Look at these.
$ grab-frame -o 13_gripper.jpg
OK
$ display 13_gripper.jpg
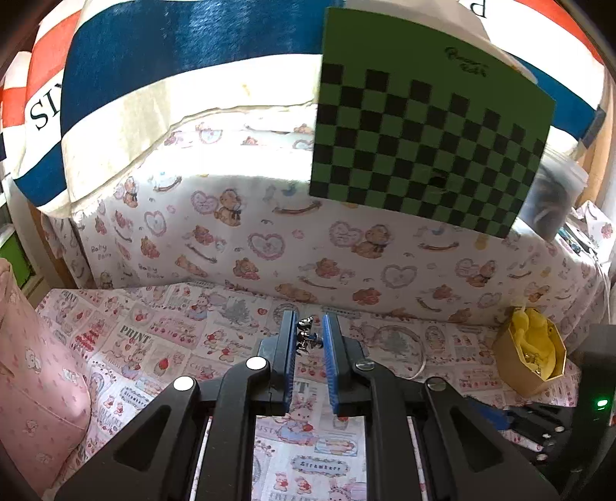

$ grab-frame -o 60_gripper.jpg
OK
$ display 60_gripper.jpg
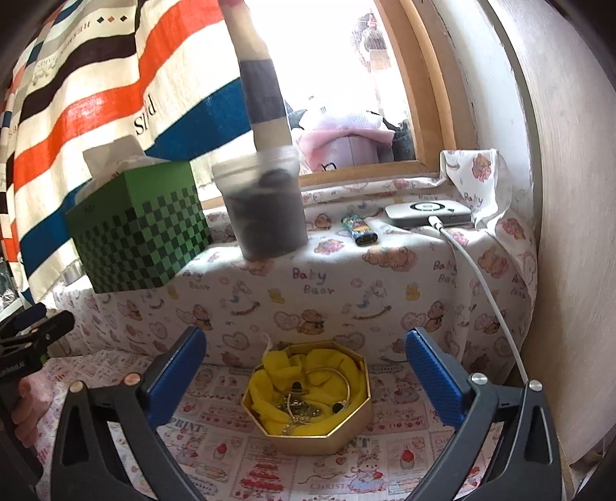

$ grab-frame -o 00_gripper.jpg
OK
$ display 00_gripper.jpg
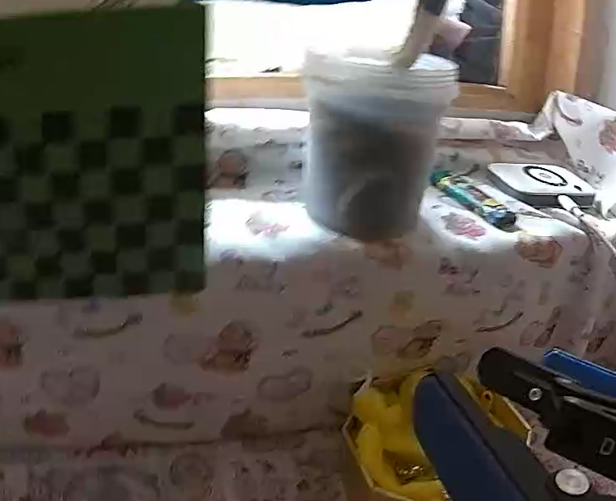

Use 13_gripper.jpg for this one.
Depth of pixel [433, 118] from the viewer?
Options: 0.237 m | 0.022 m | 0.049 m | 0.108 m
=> 0.108 m
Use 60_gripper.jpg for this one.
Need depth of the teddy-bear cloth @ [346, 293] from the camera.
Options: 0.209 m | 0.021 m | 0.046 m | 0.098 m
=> 0.209 m
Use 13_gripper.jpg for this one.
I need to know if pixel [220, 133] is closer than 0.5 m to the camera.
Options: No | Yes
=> Yes
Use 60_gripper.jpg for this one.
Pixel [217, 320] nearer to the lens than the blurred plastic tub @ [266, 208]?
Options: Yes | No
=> No
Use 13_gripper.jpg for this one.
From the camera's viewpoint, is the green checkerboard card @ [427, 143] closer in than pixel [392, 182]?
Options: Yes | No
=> Yes
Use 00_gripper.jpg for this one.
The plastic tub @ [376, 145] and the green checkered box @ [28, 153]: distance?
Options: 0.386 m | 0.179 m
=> 0.179 m
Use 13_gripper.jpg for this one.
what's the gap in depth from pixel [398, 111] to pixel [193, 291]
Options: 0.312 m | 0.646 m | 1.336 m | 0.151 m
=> 0.151 m
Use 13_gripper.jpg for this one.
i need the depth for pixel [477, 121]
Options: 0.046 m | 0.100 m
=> 0.100 m
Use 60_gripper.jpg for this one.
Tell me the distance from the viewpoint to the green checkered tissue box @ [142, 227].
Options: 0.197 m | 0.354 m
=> 0.197 m
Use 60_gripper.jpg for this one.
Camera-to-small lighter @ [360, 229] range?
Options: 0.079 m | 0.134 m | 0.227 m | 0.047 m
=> 0.227 m
